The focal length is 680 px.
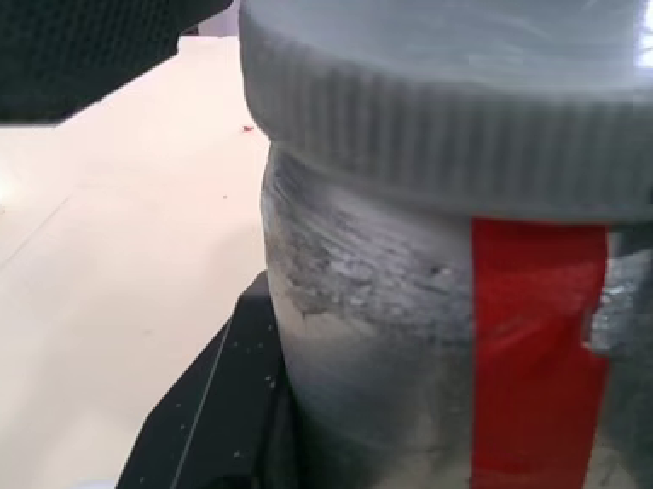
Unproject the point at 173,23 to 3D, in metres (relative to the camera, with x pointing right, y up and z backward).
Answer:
(-0.018, 0.026, -0.081)

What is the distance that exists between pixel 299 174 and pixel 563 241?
0.88 inches

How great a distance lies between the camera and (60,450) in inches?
10.27

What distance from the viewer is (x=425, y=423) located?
2.23 inches

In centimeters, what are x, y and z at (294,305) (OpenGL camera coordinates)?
(-0.3, -0.5, -6.1)

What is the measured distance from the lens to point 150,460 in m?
0.06

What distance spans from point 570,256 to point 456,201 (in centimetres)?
1.0

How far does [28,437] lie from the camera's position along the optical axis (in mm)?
268

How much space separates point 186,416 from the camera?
65 millimetres

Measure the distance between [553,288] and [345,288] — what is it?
0.02 meters

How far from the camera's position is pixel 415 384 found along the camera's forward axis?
2.19 inches

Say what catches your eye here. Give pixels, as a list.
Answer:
- jar [525,385]

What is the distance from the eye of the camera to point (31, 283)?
0.35 metres

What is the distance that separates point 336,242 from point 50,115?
3.5cm

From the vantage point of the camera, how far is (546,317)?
0.05 meters
